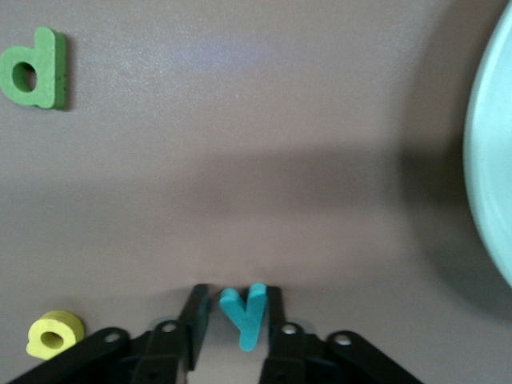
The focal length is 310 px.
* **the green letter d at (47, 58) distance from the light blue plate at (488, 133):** 180 mm
